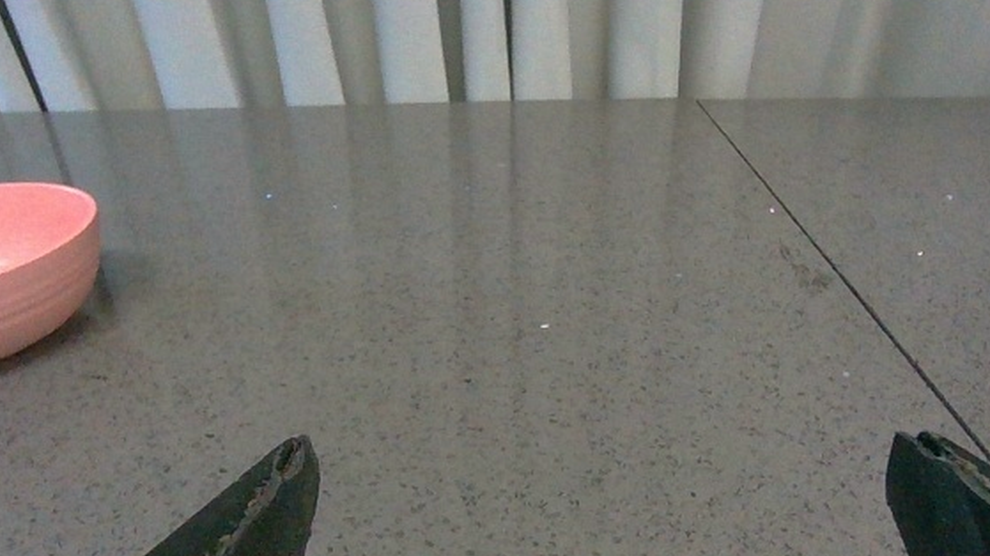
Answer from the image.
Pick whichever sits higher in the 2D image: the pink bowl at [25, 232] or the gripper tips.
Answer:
The pink bowl at [25, 232]
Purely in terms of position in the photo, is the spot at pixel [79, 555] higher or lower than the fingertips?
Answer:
Lower
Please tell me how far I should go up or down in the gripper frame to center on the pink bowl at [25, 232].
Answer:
Down 0.093 m
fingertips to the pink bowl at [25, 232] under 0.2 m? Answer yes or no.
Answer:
No
